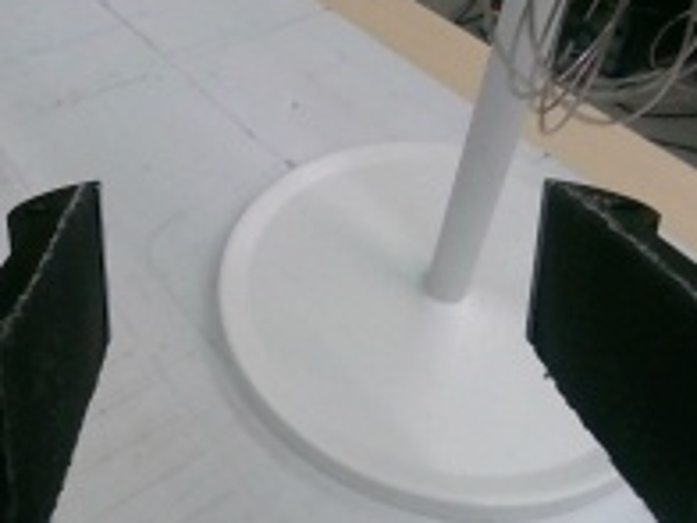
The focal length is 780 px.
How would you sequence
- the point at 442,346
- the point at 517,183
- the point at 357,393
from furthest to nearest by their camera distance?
1. the point at 517,183
2. the point at 442,346
3. the point at 357,393

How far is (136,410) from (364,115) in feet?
0.768

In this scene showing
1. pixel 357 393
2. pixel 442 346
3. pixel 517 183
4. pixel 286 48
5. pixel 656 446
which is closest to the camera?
pixel 656 446

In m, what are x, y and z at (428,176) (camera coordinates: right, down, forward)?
(0.040, -0.045, 0.414)

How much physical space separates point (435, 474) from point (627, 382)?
0.711ft

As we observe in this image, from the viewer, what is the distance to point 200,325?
344mm

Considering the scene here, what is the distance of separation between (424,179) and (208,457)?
0.187 meters

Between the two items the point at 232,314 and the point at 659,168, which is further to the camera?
the point at 659,168

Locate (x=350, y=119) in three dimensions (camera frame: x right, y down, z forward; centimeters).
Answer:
(0.0, -8.5, 46.2)

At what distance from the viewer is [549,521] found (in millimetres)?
304

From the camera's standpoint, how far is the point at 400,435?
30.7cm

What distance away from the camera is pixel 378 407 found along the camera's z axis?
1.030 ft

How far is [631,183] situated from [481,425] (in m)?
0.197

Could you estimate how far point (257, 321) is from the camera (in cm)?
33.5

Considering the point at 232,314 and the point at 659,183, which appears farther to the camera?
the point at 659,183

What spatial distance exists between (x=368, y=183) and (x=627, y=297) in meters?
0.319

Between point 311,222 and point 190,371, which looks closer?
point 190,371

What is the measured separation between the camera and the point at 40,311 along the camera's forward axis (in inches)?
2.99

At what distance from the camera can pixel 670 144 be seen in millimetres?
1591

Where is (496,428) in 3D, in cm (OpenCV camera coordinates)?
(5.6, 6.4, 31.6)

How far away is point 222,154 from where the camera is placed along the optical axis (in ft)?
1.400

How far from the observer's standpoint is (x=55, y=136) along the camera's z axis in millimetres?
424

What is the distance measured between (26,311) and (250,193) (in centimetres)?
33.9
